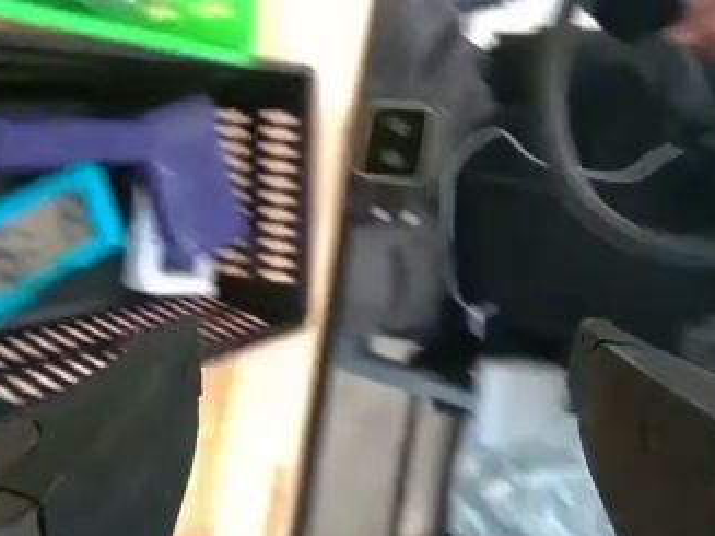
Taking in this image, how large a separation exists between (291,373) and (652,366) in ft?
1.024

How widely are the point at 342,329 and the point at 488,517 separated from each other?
2.029 m

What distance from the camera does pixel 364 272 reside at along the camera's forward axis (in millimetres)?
431

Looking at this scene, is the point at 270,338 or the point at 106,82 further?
the point at 270,338

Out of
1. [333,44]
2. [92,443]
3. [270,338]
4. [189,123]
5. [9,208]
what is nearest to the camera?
[92,443]

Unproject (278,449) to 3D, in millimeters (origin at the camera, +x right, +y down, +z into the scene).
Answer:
(-43, 98, 390)

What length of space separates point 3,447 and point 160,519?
1.04 inches

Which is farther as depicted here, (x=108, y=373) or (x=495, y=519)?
(x=495, y=519)

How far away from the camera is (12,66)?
202 millimetres

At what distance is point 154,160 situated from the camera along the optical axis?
0.257m

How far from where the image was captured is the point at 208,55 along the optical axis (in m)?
0.234

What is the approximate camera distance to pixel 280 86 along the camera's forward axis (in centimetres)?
28.7

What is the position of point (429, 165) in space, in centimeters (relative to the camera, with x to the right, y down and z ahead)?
(3.8, -5.5, 37.7)

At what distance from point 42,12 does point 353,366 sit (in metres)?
0.299

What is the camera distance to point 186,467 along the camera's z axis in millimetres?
97

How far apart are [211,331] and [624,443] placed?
0.208 metres

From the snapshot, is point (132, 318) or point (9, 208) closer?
point (9, 208)

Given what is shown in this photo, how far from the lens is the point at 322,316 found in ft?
1.331

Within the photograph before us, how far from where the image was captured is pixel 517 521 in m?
2.230

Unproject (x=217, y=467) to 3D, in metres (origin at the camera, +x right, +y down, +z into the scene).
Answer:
(-0.069, 0.098, 0.352)

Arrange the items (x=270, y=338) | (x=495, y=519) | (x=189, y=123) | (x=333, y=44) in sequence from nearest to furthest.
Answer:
(x=189, y=123)
(x=270, y=338)
(x=333, y=44)
(x=495, y=519)

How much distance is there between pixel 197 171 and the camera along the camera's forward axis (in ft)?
0.887

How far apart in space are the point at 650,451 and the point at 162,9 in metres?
0.241
